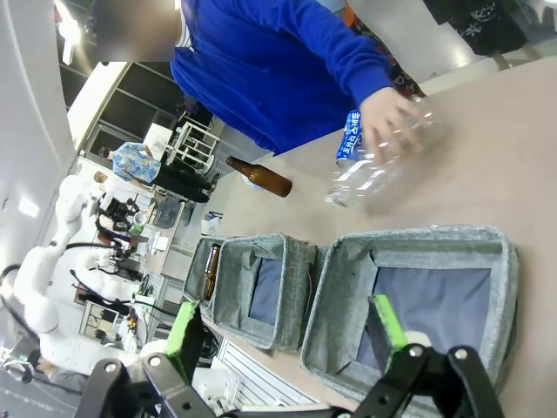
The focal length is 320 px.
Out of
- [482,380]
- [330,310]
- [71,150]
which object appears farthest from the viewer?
[71,150]

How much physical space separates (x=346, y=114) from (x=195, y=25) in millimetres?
492

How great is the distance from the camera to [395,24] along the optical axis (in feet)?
7.306

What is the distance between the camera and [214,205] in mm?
4347

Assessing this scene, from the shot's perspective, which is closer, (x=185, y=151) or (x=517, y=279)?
(x=517, y=279)

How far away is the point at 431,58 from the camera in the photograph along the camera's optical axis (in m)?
1.767

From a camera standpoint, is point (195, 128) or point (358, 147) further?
point (195, 128)

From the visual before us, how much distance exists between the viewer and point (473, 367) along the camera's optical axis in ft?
0.302

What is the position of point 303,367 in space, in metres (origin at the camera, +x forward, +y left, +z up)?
(0.432, -0.037, -0.230)

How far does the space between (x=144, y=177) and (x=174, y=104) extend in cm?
233.3

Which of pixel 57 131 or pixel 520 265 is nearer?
pixel 520 265

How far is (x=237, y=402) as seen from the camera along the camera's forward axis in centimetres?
89.9

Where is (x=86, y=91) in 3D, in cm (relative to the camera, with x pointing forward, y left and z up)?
(449.4, 338.5, 216.2)

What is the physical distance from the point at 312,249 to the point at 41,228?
589.8cm

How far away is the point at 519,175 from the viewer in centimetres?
33.7

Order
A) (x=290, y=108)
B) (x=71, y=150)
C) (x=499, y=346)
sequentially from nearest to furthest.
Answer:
(x=499, y=346) < (x=290, y=108) < (x=71, y=150)

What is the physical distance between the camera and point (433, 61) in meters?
1.744

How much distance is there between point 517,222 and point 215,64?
0.775 m

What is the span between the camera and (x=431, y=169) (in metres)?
0.480

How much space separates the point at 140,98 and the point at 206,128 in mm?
1663

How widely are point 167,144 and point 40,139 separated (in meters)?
2.063

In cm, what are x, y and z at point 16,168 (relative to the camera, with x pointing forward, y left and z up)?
(284.6, 323.0, 56.7)

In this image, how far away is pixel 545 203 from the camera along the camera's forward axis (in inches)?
11.53
